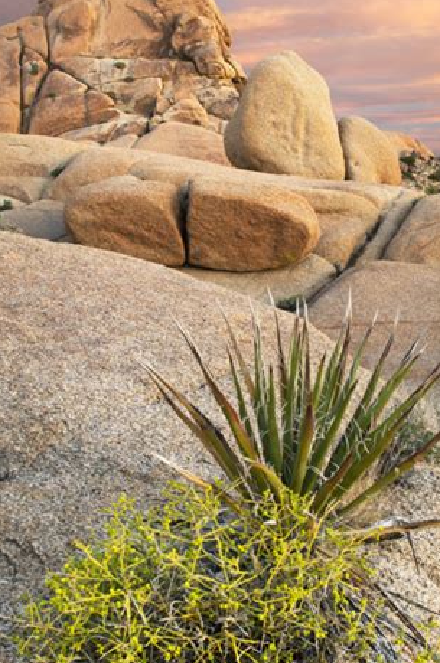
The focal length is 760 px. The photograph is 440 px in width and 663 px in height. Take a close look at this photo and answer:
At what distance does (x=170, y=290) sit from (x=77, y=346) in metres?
2.30

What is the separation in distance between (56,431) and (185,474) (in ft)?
6.96

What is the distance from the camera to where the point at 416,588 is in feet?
14.7

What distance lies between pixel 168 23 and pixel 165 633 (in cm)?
4662

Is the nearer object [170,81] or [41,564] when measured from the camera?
[41,564]

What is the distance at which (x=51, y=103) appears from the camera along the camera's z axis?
137 ft

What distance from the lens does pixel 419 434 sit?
677cm

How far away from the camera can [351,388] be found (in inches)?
159

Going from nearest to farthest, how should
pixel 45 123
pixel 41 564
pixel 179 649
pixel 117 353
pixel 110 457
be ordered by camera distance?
pixel 179 649 < pixel 41 564 < pixel 110 457 < pixel 117 353 < pixel 45 123

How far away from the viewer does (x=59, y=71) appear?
1702 inches

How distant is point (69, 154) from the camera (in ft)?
71.7

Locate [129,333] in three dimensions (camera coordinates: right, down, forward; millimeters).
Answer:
(-915, 24, 7632)

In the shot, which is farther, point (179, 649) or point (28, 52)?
point (28, 52)

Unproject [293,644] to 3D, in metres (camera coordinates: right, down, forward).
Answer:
(0.34, 1.46, 3.45)

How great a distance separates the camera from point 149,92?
141 ft

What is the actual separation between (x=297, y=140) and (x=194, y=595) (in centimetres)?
1956

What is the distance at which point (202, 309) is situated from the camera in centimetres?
876

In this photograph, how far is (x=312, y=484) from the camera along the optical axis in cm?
398

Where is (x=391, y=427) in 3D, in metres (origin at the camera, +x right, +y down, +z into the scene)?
(0.87, 0.49, 3.81)

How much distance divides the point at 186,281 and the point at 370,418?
572 centimetres

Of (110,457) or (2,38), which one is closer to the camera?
(110,457)

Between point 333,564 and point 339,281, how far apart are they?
10.9 metres

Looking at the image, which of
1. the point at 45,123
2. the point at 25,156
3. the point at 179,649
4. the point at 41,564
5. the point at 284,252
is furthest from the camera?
the point at 45,123
